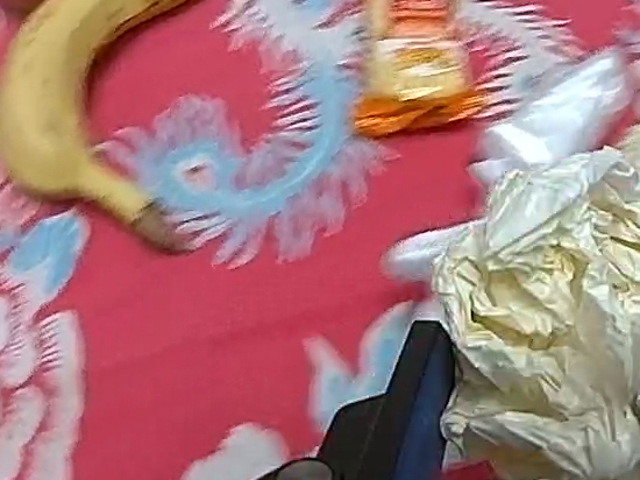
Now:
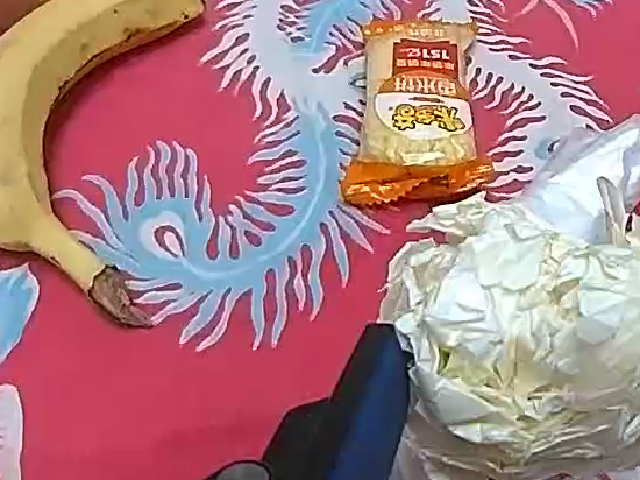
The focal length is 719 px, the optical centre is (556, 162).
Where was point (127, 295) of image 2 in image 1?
[168, 226]
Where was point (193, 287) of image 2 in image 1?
[227, 214]
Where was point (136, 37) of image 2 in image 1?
[156, 6]
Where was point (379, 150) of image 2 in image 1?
[382, 88]
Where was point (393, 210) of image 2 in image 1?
[399, 138]
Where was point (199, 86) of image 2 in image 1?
[215, 46]
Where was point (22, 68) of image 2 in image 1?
[59, 35]
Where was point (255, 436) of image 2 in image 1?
[292, 334]
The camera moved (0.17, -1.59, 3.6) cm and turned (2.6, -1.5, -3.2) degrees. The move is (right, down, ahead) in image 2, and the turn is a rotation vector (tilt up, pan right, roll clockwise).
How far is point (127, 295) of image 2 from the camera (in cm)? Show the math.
Match in image 1: (168, 226)
Lens distortion: too large to triangulate
Depth by eye ≈ 18.4 cm
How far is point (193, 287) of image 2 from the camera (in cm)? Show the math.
Match in image 1: (227, 214)
Lens distortion: too large to triangulate
Depth by eye ≈ 20.2 cm
